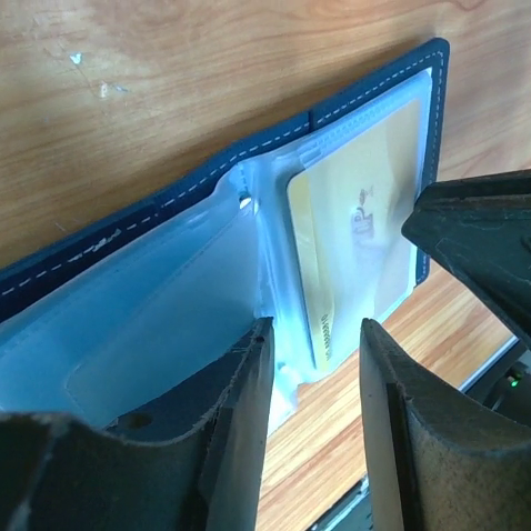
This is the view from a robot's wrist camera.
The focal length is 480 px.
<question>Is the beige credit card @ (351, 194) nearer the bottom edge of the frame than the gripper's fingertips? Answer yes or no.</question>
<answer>no</answer>
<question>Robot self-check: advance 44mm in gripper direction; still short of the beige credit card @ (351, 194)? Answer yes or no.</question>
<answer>no</answer>
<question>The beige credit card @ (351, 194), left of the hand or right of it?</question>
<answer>right</answer>
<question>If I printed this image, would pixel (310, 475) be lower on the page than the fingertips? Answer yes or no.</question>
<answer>yes</answer>
